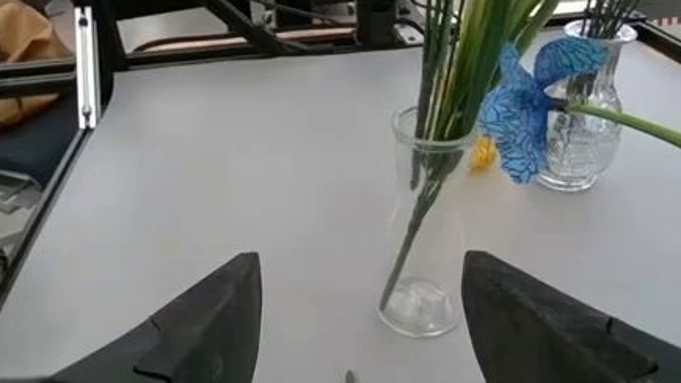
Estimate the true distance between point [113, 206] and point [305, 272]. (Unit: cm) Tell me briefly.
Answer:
Going straight from point [113, 206] to point [305, 272] covers 19.7 centimetres.
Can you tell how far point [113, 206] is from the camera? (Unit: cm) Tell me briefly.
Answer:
Looking through the camera, point [113, 206] is about 44.7 centimetres away.
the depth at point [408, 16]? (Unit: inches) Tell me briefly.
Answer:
Point [408, 16] has a depth from the camera of 27.2 inches.
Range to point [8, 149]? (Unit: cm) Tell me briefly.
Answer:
Looking through the camera, point [8, 149] is about 111.0 centimetres away.
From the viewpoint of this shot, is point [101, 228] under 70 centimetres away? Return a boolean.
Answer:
true
